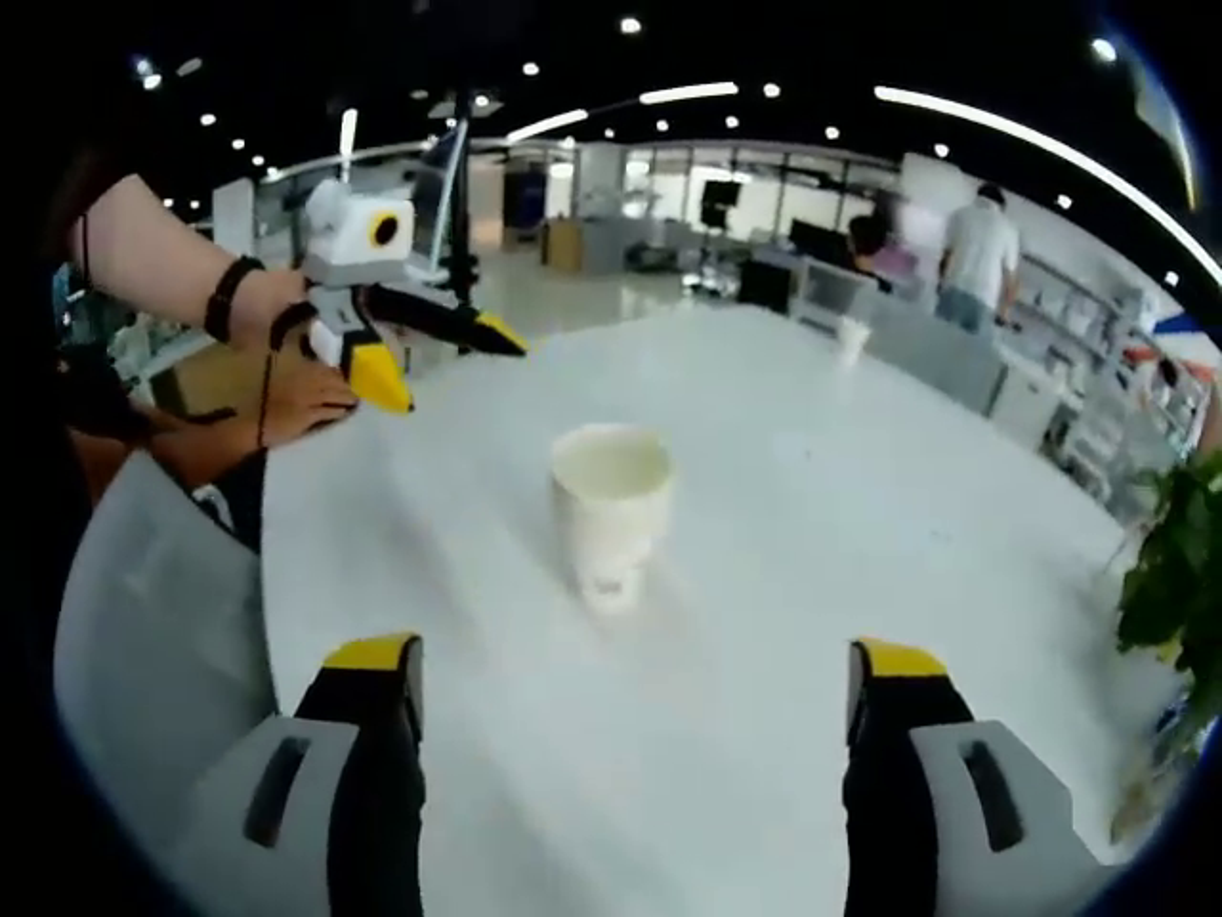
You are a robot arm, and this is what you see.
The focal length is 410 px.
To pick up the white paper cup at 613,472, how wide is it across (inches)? That'd be about 2.6 inches.
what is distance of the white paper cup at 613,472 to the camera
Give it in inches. Its depth is about 9.0 inches.
